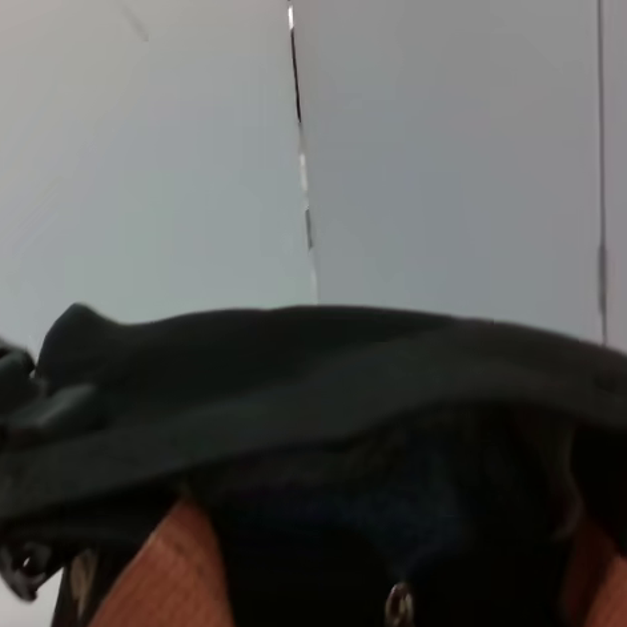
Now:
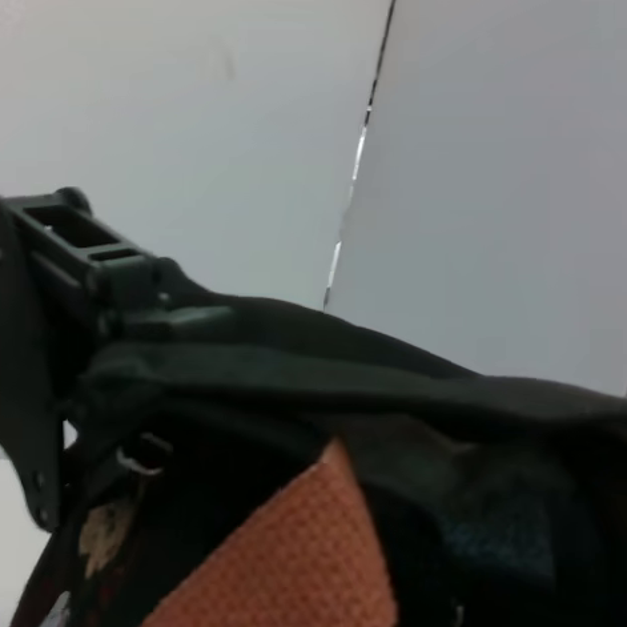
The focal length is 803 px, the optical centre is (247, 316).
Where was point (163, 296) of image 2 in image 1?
[42, 382]
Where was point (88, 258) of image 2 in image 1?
out of view
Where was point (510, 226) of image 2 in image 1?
[451, 105]
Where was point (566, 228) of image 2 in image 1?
[501, 92]
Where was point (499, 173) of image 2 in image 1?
[426, 54]
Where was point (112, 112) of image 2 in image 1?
[39, 117]
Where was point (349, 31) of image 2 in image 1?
out of view
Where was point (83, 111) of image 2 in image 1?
[11, 125]
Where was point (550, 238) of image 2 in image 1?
[490, 106]
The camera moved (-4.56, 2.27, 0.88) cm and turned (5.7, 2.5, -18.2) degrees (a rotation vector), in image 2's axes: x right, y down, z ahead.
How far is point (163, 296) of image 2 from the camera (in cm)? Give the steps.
In image 1: (42, 382)
Lens distortion: small
Corrected for the turn = (42, 382) rotated by (-5.7, -2.5, 18.2) degrees = (-21, 388)
Shift in x = -21 - 163 = -184 px
Pixels from centre = -21 - 247 = -268 px
Depth = (focal length · move right - pixels from centre · move ahead) / shift = (803 · (-4.56) - (-268) · 0.88) / (-184) = (-3661.68 - (-235.84)) / (-184) = -3425.84 / (-184) = 18.6 cm
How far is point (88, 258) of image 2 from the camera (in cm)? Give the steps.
In image 1: out of view, so can't triangulate
Depth ≈ 18.5 cm
